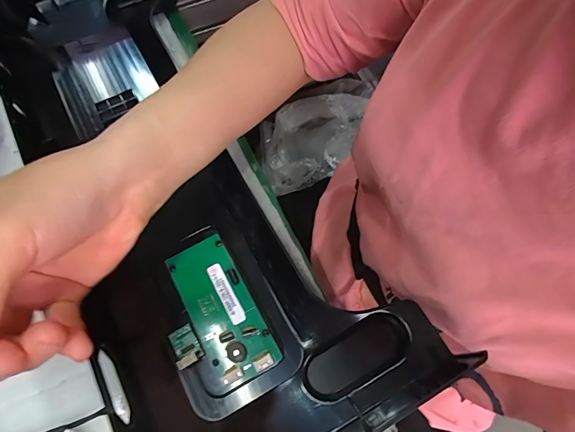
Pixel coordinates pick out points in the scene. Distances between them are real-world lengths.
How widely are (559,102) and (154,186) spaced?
0.646 feet

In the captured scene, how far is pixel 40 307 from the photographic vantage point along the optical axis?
19.3 cm

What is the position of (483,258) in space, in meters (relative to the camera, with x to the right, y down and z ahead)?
(0.110, 0.024, 0.216)

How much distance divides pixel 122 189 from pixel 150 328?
0.443ft

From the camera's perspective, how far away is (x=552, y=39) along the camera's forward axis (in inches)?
6.35

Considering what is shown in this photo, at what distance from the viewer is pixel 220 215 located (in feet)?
1.09

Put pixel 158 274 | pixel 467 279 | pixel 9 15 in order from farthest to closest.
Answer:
pixel 9 15, pixel 158 274, pixel 467 279

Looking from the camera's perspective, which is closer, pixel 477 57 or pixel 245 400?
pixel 477 57

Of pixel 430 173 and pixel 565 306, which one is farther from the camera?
pixel 430 173

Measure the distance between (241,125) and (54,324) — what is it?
183 mm

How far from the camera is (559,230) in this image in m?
0.18

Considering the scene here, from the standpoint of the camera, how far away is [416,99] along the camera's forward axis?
9.24 inches

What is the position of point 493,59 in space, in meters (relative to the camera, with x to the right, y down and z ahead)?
(0.100, -0.076, 0.187)

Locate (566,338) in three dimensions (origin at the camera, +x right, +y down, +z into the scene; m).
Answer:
(0.136, 0.060, 0.187)

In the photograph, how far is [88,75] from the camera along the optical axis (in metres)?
0.42

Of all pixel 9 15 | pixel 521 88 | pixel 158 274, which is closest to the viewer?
pixel 521 88

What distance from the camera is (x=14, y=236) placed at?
6.02 inches

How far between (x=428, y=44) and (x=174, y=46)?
28.6cm

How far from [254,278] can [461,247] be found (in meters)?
0.15

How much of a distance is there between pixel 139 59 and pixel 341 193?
27.2cm

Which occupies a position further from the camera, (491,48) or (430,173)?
(430,173)

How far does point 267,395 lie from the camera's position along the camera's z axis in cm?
27.1

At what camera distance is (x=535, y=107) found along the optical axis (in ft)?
0.57
